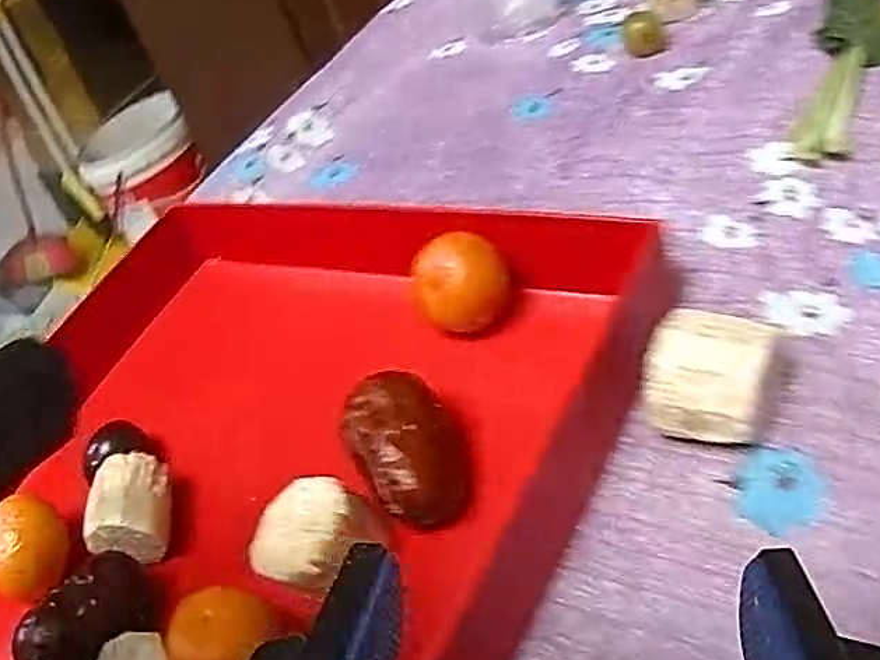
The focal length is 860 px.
Swiping on a touchscreen showing this image from the dark wrinkled date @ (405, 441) straight over to the small orange @ (23, 536), would the swipe go left or right?
A) left
B) right
A)
If the small orange @ (23, 536) started tipping sideways toward the dark wrinkled date, which side of the small orange @ (23, 536), left or right as the camera sees it, would need a brace?
A) right
B) left
A)
